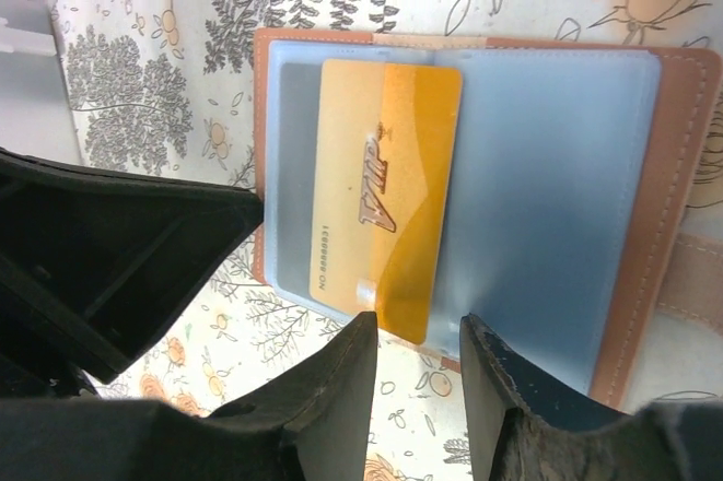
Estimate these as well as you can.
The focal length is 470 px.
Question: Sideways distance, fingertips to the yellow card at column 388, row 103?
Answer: left by 0.4 inches

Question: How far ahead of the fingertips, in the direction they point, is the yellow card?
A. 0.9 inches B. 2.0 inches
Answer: B

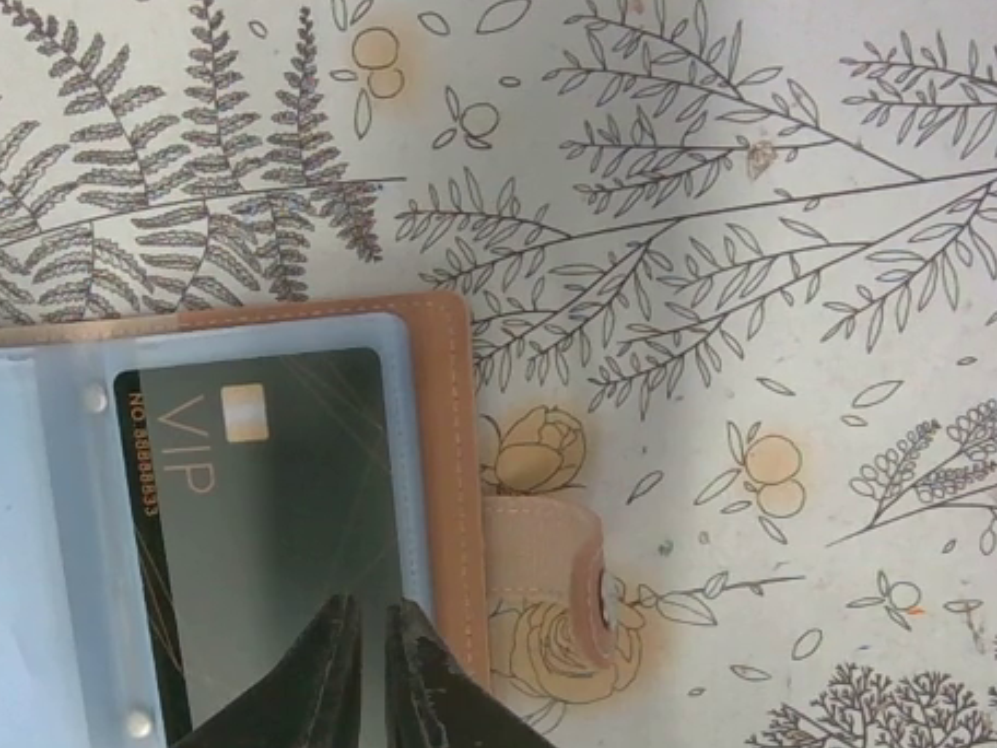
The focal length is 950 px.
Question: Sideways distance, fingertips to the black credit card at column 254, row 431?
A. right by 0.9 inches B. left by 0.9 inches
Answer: B

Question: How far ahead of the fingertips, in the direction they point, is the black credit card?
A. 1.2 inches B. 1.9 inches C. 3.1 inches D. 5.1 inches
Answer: B

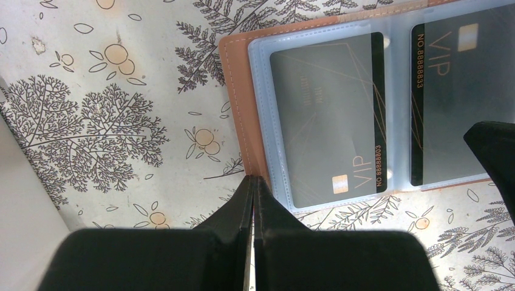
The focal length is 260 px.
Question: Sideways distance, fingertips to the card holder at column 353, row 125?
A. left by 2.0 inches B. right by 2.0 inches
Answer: B

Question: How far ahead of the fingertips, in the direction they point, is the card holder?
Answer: 0.5 inches

